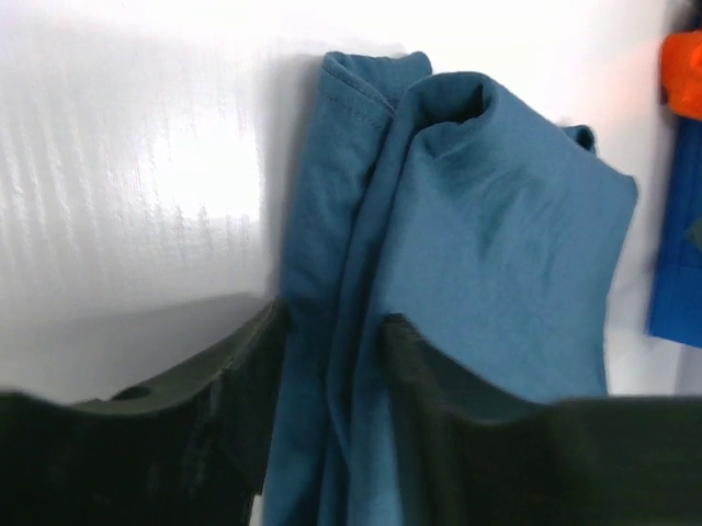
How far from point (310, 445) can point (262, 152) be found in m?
0.104

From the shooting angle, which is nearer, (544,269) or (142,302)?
(142,302)

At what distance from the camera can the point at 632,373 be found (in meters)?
0.467

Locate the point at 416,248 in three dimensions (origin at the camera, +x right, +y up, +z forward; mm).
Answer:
(22, 7, 150)

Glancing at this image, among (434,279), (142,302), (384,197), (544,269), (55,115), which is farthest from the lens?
(544,269)

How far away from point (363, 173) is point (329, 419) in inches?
3.46

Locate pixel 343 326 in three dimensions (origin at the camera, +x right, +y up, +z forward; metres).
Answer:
(-0.003, -0.020, 0.146)

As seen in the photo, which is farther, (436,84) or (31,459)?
(436,84)

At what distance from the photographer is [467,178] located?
0.156 meters

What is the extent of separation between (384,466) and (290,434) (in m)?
0.035

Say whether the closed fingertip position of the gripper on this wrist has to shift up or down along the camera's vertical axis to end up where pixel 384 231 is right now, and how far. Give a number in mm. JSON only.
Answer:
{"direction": "up", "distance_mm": 31}

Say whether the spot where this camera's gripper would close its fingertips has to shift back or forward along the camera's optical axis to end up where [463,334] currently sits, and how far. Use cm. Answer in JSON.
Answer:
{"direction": "forward", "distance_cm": 3.8}

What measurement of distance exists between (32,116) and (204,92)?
0.140ft

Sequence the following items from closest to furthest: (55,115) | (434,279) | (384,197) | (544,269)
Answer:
(55,115), (384,197), (434,279), (544,269)

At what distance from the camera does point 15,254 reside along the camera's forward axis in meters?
0.102

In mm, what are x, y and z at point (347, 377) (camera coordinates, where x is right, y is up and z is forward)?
(-2, -37, 147)

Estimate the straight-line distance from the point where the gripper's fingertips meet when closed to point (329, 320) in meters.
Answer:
0.002

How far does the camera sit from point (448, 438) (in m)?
0.053

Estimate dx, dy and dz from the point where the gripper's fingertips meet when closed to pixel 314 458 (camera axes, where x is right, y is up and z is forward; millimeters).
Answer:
(-8, -51, 8)

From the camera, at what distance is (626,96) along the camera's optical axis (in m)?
0.324

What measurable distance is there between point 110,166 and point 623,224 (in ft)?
0.996

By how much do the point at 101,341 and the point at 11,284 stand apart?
2.6 cm

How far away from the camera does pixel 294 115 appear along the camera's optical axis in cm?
14.3

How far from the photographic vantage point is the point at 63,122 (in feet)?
0.338

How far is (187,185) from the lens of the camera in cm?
12.5

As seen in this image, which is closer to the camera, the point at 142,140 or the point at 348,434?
the point at 142,140

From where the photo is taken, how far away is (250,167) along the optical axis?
136 mm
